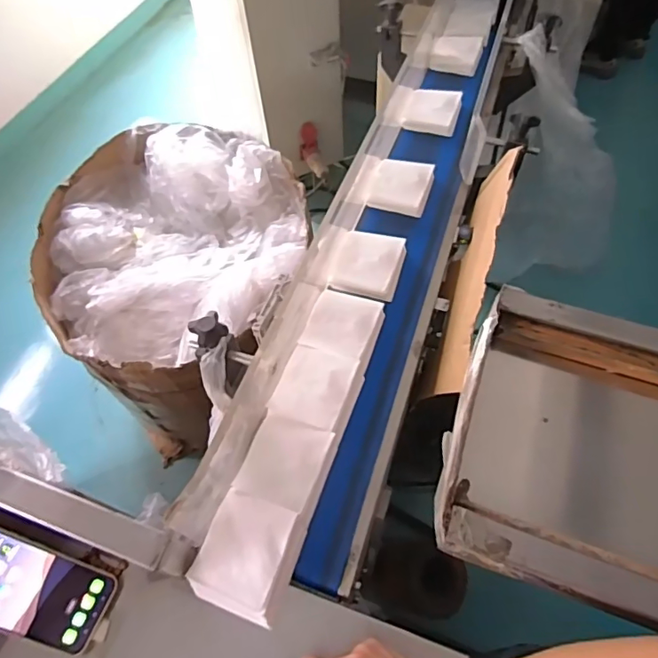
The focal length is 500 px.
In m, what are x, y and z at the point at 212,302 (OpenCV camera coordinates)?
(-0.233, -0.059, 1.015)

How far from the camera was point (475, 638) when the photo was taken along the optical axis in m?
1.064

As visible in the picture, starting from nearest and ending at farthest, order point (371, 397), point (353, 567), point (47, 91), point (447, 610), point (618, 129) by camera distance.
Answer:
point (353, 567), point (371, 397), point (447, 610), point (618, 129), point (47, 91)

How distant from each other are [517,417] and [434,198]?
1.996 m

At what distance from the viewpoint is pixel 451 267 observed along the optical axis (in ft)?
2.610

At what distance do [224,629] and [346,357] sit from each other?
1.052 feet

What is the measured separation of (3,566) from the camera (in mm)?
529

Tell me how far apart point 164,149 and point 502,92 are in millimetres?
774

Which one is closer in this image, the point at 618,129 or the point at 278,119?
the point at 278,119

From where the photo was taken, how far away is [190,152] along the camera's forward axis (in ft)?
3.885

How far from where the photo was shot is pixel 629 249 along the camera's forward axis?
2158mm

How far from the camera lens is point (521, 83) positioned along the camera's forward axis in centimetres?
98.6

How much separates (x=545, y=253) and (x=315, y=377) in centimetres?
100.7

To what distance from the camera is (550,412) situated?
2456 mm

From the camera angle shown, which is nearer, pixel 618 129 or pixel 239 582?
pixel 239 582

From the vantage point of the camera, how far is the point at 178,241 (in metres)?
1.170

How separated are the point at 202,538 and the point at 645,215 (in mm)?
2196

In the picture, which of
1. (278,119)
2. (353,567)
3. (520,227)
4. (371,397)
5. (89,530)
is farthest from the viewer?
(278,119)

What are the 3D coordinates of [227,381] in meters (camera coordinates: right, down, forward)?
(-0.128, 0.063, 0.651)

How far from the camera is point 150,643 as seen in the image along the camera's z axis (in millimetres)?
561

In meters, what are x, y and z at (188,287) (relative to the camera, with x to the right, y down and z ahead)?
(-0.296, -0.094, 1.066)

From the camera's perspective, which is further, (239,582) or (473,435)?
(473,435)

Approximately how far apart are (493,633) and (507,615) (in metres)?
0.045
